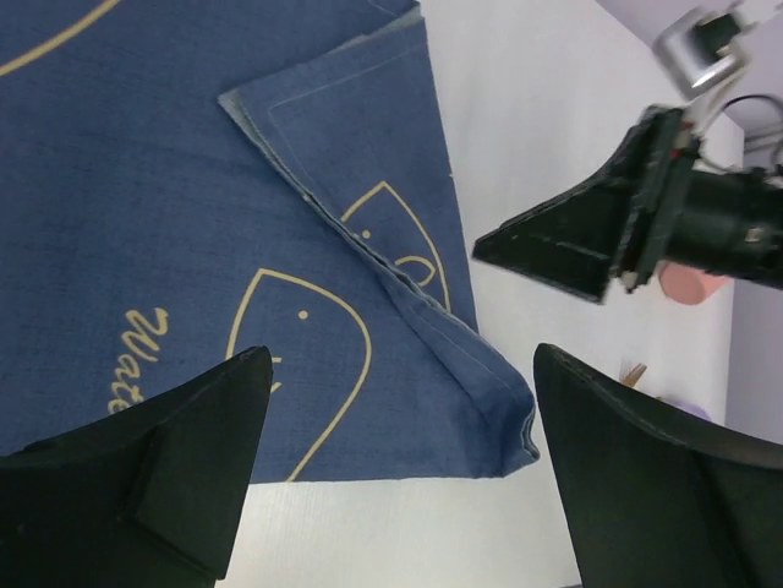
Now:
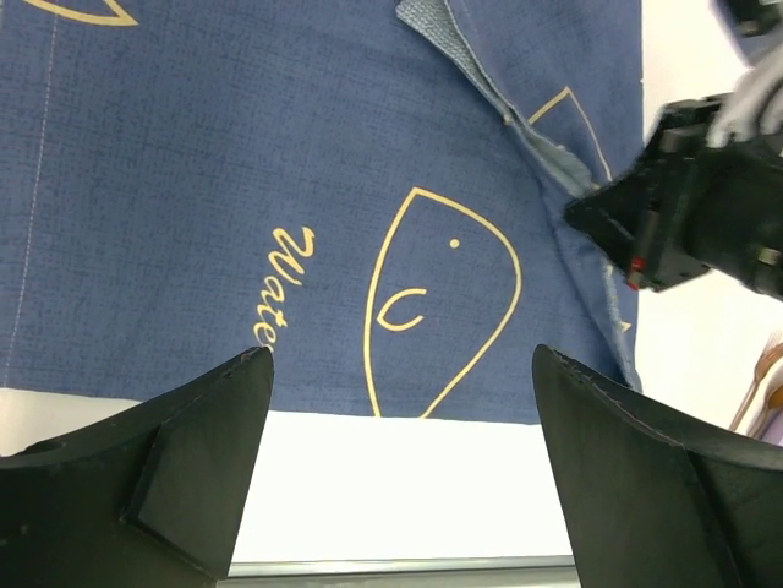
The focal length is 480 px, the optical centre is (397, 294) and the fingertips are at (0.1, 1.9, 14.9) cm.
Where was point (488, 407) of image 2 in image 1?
[354, 465]
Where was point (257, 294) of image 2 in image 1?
[111, 373]
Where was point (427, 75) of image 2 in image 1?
[265, 177]
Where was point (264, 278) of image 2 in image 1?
[118, 357]
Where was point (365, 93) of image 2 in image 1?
[208, 193]
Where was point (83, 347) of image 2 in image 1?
out of view
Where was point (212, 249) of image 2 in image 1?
[64, 332]
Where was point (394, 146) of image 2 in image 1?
[239, 235]
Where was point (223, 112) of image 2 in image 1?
[74, 212]
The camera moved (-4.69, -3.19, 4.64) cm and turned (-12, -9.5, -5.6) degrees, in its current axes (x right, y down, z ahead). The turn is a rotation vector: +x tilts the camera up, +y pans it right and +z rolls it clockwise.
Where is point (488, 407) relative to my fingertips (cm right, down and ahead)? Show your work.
Same point in image 1: (354, 465)
Lens distortion: small
With the camera's turn undone = (354, 465) rotated by (12, 9.5, 5.6) degrees = (423, 357)
Shift in x = 423 − 488 = -65 px
Pixels from centre = 423 − 397 = 26 px
Depth = (focal length × move right − pixels from centre × move ahead) ÷ shift = (480 × (-4.69) − 26 × 4.64) ÷ (-65) = (-2251.2 − 120.64) ÷ (-65) = -2371.84 ÷ (-65) = 36.5 cm
Right of the camera = (x − centre x) × depth ÷ focal length = (488 − 397) × 36.5 ÷ 480 = 6.9 cm
Down from the camera = (y − centre y) × depth ÷ focal length = (407 − 294) × 36.5 ÷ 480 = 8.6 cm
From the fingertips = (right, down, depth) − fingertips = (6.9, 8.6, 36.5) − (0.1, 1.9, 14.9) = (6.8, 6.7, 21.6) cm
Would the fingertips close on that exact spot? no
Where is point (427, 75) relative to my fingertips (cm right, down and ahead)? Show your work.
Same point in image 1: (265, 177)
Lens distortion: small
With the camera's turn undone = (265, 177) rotated by (12, 9.5, 5.6) degrees = (358, 59)
Shift in x = 358 − 427 = -69 px
Pixels from centre = 358 − 397 = -39 px
Depth = (focal length × move right − pixels from centre × move ahead) ÷ shift = (480 × (-4.69) − (-39) × 4.64) ÷ (-69) = (-2251.2 − (-180.96)) ÷ (-69) = -2070.24 ÷ (-69) = 30.0 cm
Right of the camera = (x − centre x) × depth ÷ focal length = (427 − 397) × 30.0 ÷ 480 = 1.9 cm
Down from the camera = (y − centre y) × depth ÷ focal length = (75 − 294) × 30.0 ÷ 480 = -13.7 cm
From the fingertips = (right, down, depth) − fingertips = (1.9, -13.7, 30.0) − (0.1, 1.9, 14.9) = (1.8, -15.6, 15.1) cm
Would the fingertips close on that exact spot? no
